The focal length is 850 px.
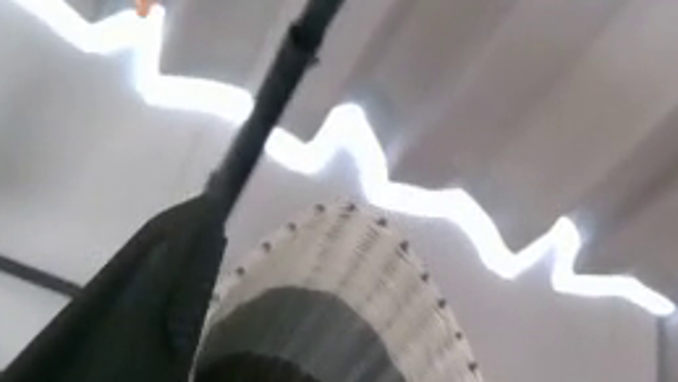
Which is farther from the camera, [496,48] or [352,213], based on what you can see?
[496,48]

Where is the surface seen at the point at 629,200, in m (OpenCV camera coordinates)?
(0.461, 0.013, 1.301)

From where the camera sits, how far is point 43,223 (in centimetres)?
121.0

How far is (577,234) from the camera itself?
141.1 centimetres

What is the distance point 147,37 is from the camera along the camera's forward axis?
133.8 centimetres

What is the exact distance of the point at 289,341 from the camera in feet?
3.379

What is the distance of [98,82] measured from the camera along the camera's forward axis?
133.0 cm

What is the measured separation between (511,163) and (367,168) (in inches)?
9.57

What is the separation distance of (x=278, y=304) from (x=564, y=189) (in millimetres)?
552

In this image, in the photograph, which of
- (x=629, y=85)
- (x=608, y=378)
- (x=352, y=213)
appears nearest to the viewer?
(x=352, y=213)

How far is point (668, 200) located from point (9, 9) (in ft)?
3.346

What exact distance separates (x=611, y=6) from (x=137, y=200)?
0.707 meters

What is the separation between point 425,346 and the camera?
0.893 metres

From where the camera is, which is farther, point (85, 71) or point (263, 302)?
point (85, 71)

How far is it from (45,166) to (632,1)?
0.814 meters

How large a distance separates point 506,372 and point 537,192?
30.5cm

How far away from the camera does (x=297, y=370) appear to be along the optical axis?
1.060 meters

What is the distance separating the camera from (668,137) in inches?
46.06

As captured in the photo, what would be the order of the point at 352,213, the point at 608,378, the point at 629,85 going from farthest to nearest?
the point at 608,378 > the point at 629,85 > the point at 352,213

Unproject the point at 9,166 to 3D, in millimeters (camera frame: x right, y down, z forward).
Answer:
(-435, -32, 1228)

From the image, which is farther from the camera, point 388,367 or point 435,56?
point 435,56

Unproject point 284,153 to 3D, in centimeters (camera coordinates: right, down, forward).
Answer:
(-8.0, -5.9, 137.7)

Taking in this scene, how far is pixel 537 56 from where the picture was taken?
1.128 meters
